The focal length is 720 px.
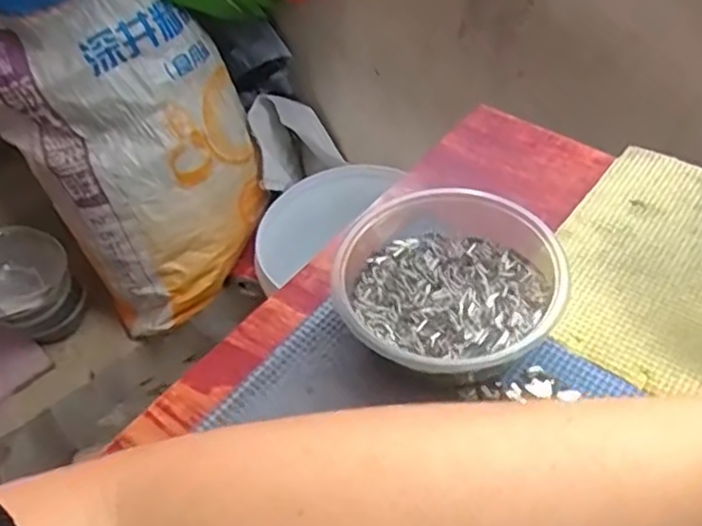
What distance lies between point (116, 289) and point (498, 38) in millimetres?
639

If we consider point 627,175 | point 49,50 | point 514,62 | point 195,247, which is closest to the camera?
point 627,175

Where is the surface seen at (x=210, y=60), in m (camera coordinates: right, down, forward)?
(-0.187, -0.271, 0.963)

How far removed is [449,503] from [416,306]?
167 millimetres

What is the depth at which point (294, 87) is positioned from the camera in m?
1.225

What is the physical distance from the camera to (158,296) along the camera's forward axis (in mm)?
1021

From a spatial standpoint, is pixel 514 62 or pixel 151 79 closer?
pixel 514 62

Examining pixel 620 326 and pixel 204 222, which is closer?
pixel 620 326

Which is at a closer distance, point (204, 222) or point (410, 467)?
point (410, 467)

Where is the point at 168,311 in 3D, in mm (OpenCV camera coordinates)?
(-259, 69, 1026)

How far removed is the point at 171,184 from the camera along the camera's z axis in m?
0.959

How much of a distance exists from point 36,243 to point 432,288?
85.0cm

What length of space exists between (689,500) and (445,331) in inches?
6.23

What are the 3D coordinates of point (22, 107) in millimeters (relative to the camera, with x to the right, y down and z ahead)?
(-425, -202, 942)

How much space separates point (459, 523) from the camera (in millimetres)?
201

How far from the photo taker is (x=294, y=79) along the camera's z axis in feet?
3.928

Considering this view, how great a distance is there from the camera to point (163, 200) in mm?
973

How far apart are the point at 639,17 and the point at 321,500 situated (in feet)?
1.916

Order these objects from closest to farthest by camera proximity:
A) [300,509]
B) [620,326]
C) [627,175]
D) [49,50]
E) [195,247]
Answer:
[300,509] → [620,326] → [627,175] → [49,50] → [195,247]

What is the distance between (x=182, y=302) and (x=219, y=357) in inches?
25.35

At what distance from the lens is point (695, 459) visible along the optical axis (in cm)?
20.5

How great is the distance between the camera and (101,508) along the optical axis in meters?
0.201

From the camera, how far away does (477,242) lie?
1.281ft
